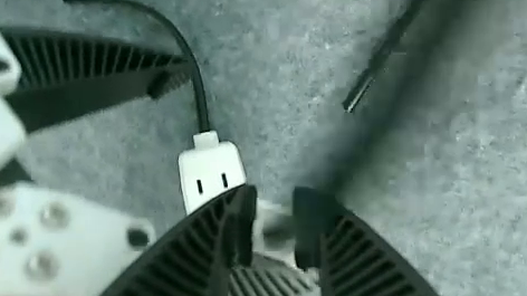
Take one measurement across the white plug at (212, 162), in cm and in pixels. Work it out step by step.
Real size ≈ 2.9 cm
Edges: (181, 181), (236, 149)
Apparent size = √((236 - 181)² + (181 - 149)²) = 64 px
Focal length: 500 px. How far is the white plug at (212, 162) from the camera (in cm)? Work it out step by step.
Depth = focal length × real size / apparent size = 500 × 2.9 / 64 = 22.7 cm
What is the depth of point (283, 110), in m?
0.25
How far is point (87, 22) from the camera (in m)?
0.27
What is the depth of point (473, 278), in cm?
23.6
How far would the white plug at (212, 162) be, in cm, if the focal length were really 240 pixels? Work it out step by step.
Depth = focal length × real size / apparent size = 240 × 2.9 / 64 = 10.9 cm
